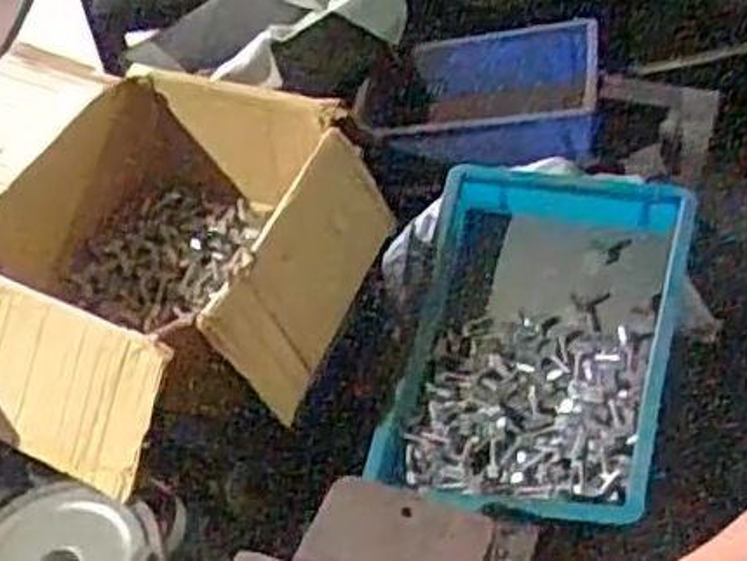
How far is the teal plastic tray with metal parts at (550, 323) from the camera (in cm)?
98.7
